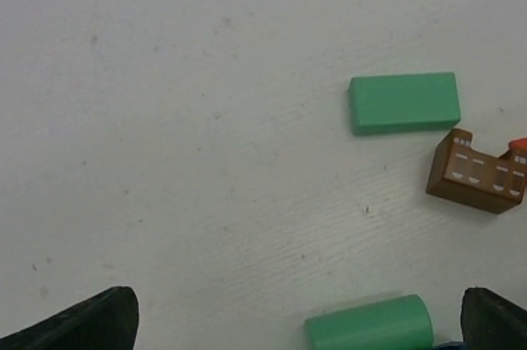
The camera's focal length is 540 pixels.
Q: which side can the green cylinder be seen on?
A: right
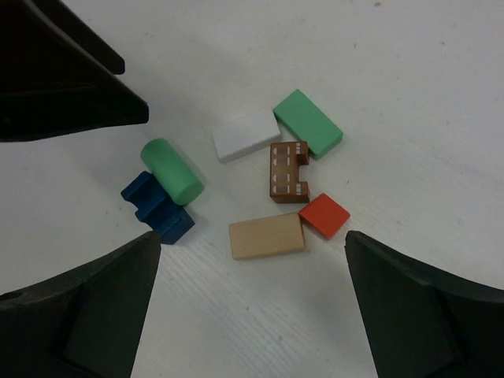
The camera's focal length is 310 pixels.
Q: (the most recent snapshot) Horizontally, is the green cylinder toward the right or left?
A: left
